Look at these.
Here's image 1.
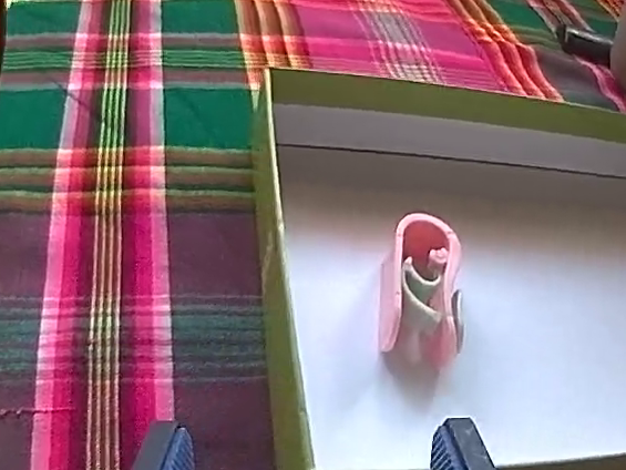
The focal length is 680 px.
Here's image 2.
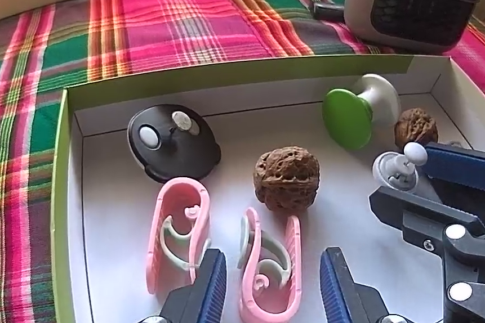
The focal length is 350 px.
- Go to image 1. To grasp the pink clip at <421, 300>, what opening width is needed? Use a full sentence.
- A gripper closing on the pink clip at <421, 300> needs an opening of about 0.9 in.
